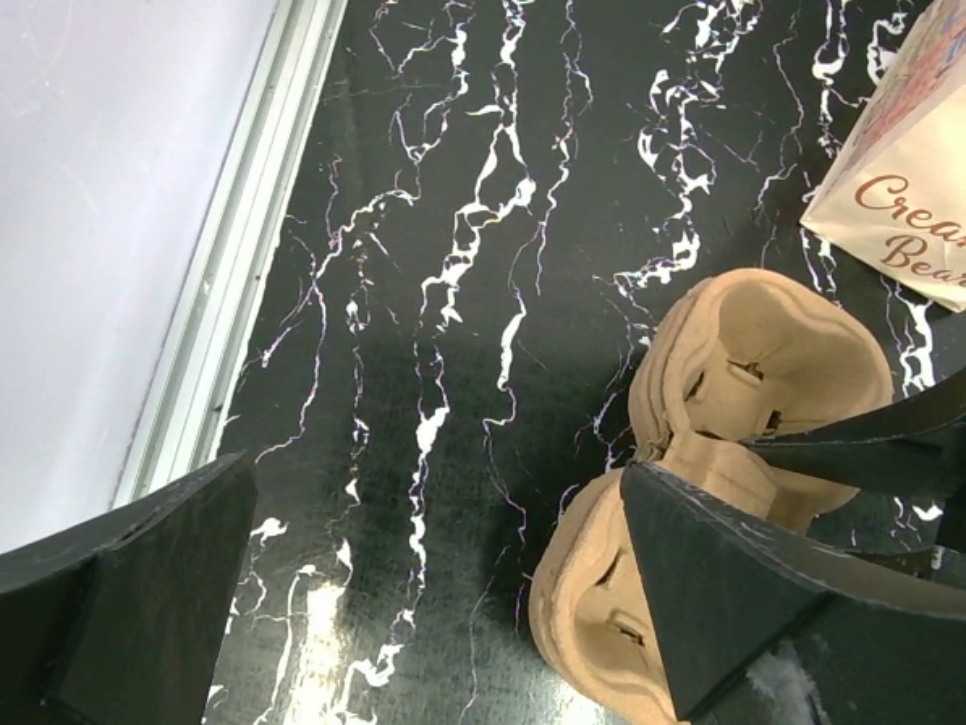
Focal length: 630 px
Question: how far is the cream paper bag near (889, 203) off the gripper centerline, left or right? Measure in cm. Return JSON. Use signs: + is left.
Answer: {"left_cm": -24.5}

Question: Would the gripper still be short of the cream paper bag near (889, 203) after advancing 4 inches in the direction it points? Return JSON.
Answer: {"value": true}

